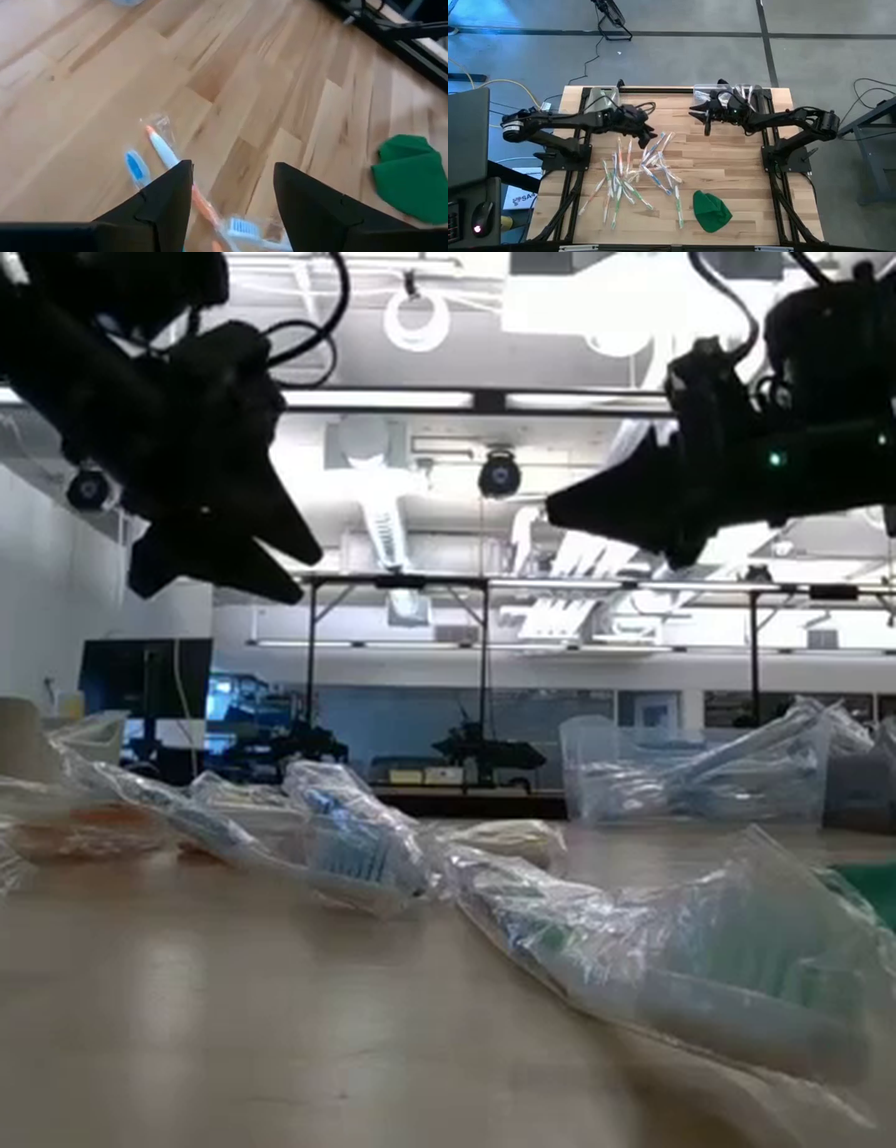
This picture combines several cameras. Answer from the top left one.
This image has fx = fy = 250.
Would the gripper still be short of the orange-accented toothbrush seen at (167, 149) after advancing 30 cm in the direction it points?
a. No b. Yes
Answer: a. No
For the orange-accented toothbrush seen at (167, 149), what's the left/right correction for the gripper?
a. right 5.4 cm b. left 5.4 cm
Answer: b. left 5.4 cm
